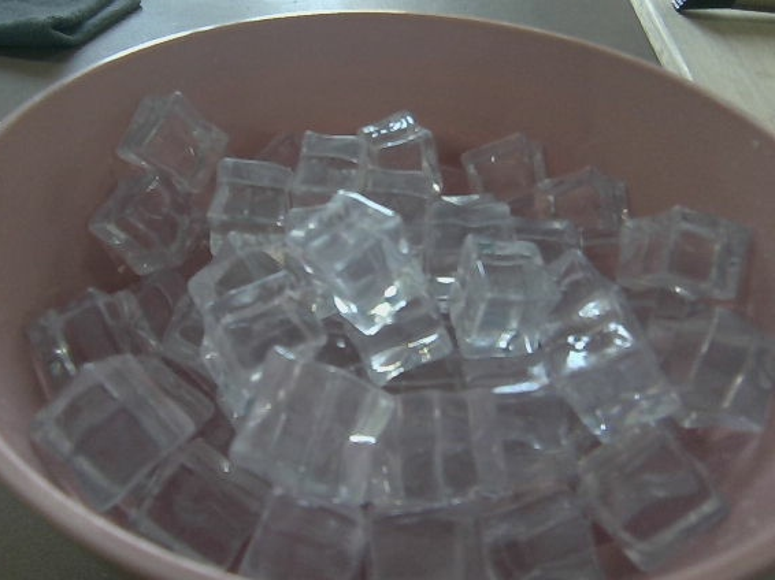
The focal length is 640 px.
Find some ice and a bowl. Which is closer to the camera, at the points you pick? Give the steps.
Ice: at (645, 490), depth: about 12.2 cm
Bowl: at (6, 252), depth: about 15.6 cm
Comparison: 12.2 < 15.6
Closer: ice
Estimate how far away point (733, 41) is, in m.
0.42
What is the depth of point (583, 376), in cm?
14.3
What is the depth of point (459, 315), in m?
0.16
